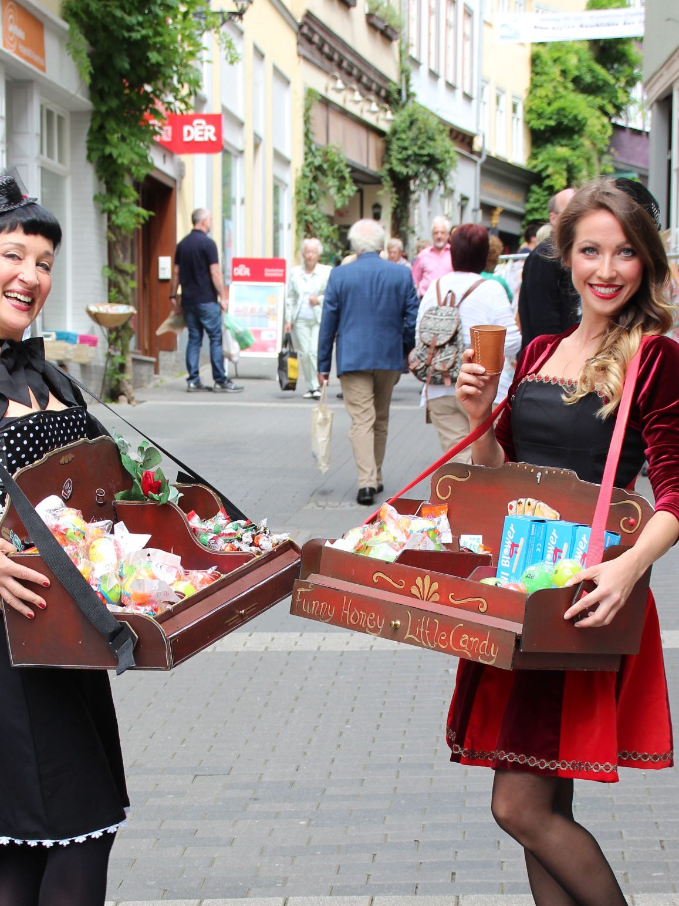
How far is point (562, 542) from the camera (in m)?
2.854
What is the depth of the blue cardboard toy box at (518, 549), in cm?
290.4
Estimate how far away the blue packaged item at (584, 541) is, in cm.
282.0
